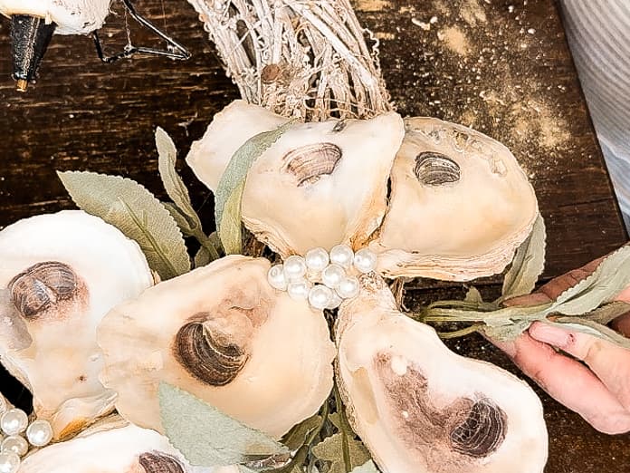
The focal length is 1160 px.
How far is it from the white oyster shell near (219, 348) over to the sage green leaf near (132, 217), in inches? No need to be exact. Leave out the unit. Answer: 3
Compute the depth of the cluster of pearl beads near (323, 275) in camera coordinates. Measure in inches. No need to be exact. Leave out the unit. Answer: 17
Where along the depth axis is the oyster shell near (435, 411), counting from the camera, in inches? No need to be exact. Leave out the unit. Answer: 17
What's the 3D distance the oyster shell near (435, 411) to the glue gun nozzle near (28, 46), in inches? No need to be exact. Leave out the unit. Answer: 8
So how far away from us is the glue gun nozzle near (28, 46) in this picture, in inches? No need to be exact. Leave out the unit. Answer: 18
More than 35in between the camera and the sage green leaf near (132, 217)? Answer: nope
